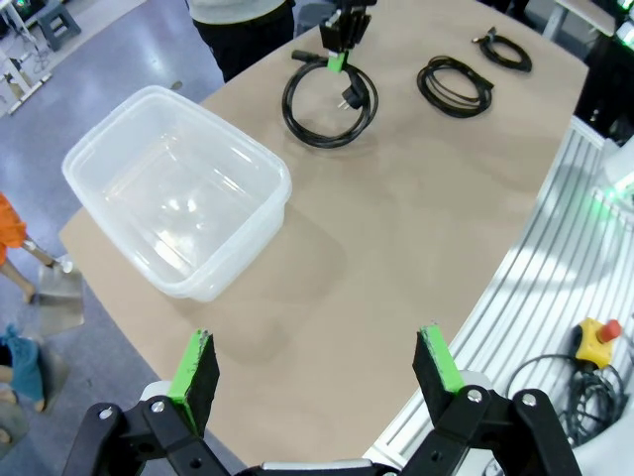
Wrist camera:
Q: How much distance separates the camera from the spot at column 183, row 302?
A: 472 millimeters
B: 722 millimeters
A: A: 472 millimeters
Q: Is the camera more than 70 millimeters away from the spot at column 449, row 373?
A: No
B: Yes
A: B: Yes
Q: Camera-wise, the spot at column 135, row 109 or the spot at column 301, row 416, which is closer?
A: the spot at column 301, row 416
B: the spot at column 135, row 109
A: A: the spot at column 301, row 416
Q: How far is the spot at column 84, row 388 from me, looking through this camera?
A: 1241 millimeters
B: 1928 millimeters
C: 799 millimeters
A: A: 1241 millimeters
Q: The spot at column 575, row 361 to the spot at column 84, row 388, how far?
A: 1705 millimeters
B: 2907 millimeters
A: A: 1705 millimeters
Q: Depth ordering question: the spot at column 575, row 361 in front of the spot at column 223, row 254 relative to the camera?
A: Yes
B: No
A: B: No
Q: In the actual world, the spot at column 135, row 109 is how far from the spot at column 449, row 373?
A: 376 millimeters
B: 578 millimeters
C: 888 millimeters
D: 1366 millimeters
A: B: 578 millimeters
